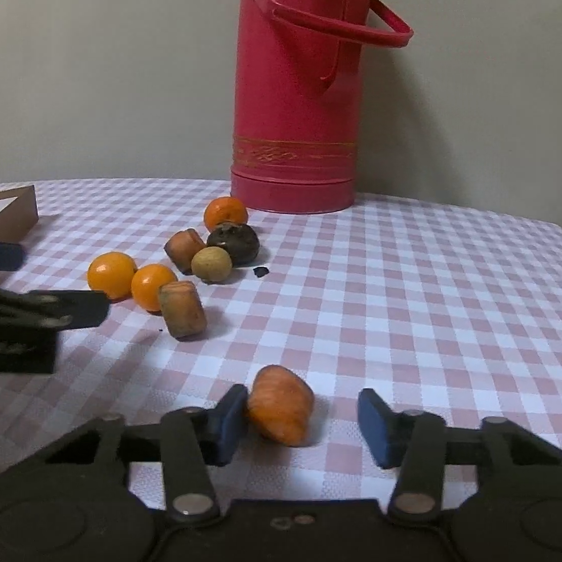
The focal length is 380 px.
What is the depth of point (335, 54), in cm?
31.1
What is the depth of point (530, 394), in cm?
18.2
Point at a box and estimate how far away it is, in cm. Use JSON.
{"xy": [9, 213], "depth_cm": 28.8}
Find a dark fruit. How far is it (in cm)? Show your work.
Location: (236, 238)
Edge pixels: (216, 227), (256, 256)
Size in pixels = sqrt((256 - 216)^2 + (256 - 227)^2) = 49 px
Actual size ≈ 3.9 cm
Depth = focal length * actual size / size in pixels = 380 * 3.9 / 49 = 30.2 cm
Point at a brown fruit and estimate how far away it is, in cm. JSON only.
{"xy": [282, 400], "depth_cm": 12.8}
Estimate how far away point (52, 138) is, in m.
0.537
